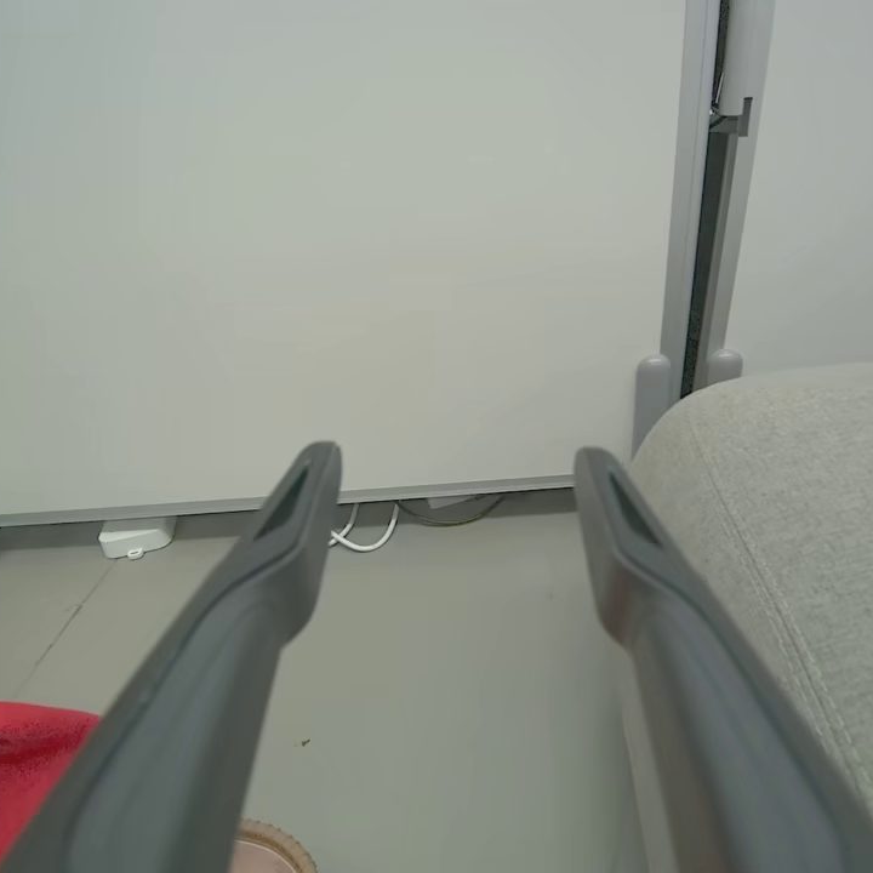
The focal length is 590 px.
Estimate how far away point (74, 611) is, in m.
0.76
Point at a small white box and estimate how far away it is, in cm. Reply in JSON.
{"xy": [141, 535], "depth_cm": 84.0}
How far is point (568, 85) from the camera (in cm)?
54.2
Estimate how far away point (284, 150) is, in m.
0.57
